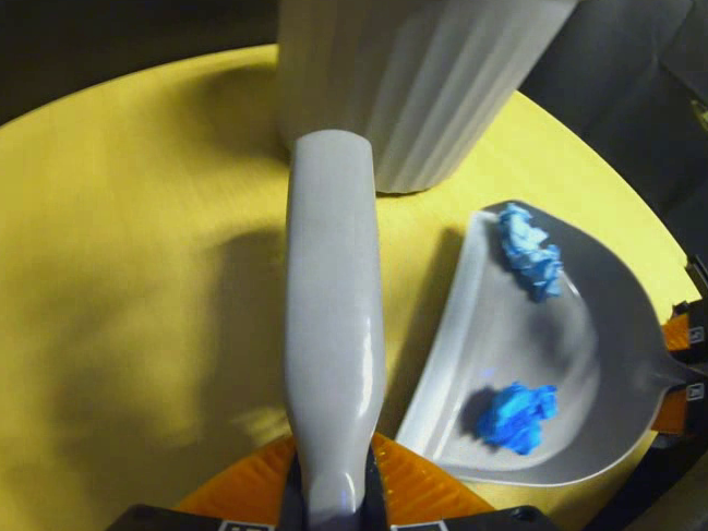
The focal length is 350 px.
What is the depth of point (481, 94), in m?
0.18
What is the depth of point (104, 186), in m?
0.24
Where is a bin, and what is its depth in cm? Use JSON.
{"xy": [414, 41], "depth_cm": 14.7}
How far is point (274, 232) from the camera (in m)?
0.25
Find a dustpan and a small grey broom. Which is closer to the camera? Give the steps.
Dustpan: at (588, 360), depth ≈ 22.0 cm
Small grey broom: at (333, 294), depth ≈ 11.6 cm
Depths: 11.6 < 22.0
Closer: small grey broom
